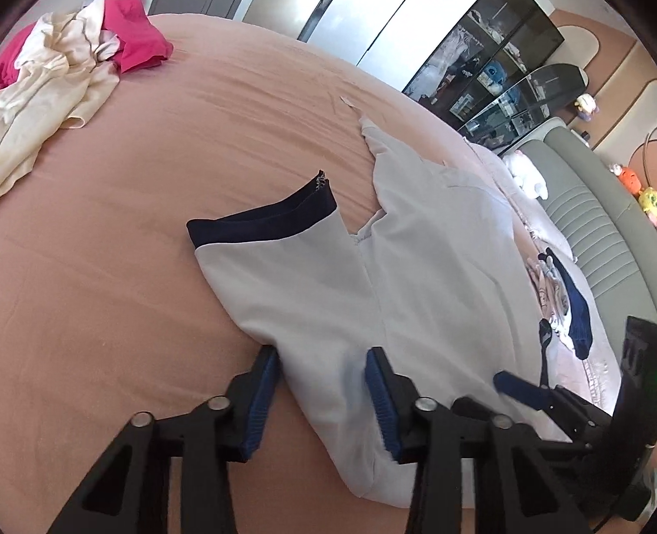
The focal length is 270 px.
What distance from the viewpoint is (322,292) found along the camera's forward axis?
13.9 cm

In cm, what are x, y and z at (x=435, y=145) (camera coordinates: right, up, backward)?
(24.6, 28.2, -53.8)

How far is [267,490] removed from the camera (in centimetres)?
7.7

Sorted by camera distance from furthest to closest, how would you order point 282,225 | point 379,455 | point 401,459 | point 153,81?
point 153,81 → point 282,225 → point 379,455 → point 401,459

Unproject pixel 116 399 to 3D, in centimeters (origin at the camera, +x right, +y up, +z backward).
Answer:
(-8.1, -4.9, -6.9)

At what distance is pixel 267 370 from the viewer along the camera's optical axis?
9.5 centimetres

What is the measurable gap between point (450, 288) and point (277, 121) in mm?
223

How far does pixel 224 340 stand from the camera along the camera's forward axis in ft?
0.348

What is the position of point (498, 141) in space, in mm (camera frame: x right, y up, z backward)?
(1339, 1007, -1636)

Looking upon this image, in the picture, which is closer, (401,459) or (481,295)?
(401,459)

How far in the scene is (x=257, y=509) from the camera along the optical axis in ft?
0.230

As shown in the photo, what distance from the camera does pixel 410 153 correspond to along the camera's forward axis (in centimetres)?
34.5

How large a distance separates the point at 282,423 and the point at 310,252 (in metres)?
0.090

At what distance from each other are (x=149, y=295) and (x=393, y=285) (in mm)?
142

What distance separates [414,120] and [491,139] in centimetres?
161.1

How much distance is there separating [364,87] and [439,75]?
1311 mm

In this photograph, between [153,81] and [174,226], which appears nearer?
[174,226]

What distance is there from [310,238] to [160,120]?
0.545 ft

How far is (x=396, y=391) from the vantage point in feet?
0.268

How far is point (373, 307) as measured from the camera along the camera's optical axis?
0.491 ft

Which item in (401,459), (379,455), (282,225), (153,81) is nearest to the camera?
(401,459)

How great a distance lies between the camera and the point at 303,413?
10.5cm

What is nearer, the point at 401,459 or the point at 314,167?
the point at 401,459
